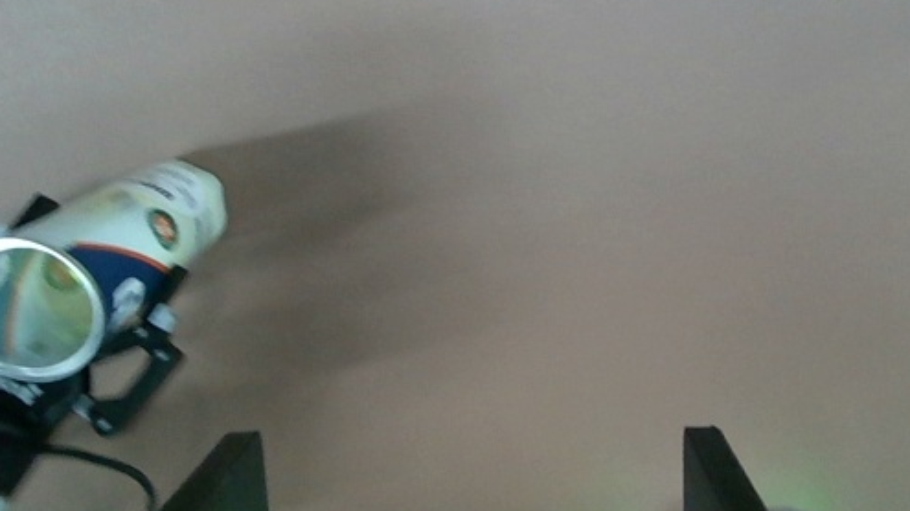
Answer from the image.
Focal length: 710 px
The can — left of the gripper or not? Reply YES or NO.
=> YES.
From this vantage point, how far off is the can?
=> 36 centimetres.
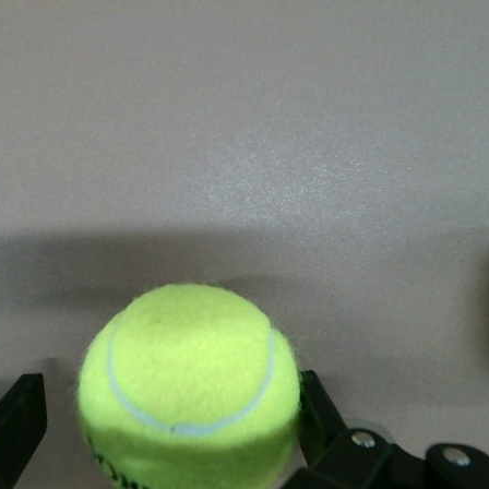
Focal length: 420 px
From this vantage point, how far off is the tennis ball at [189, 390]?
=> 11 centimetres.
